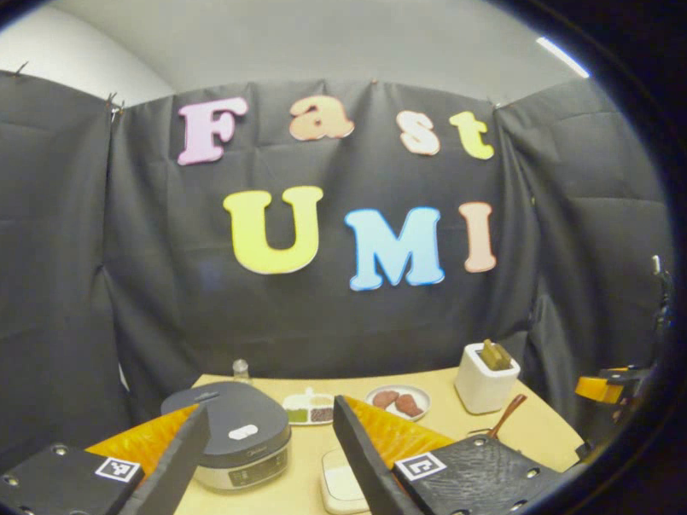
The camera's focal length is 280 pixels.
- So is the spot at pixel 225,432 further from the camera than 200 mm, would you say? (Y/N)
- Y
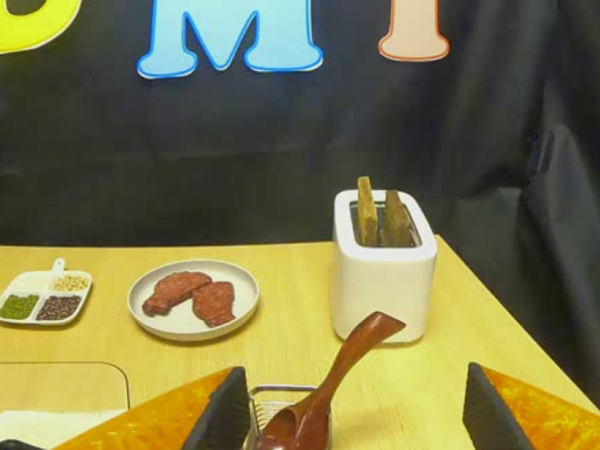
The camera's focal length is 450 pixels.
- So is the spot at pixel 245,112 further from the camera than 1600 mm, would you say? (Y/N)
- N
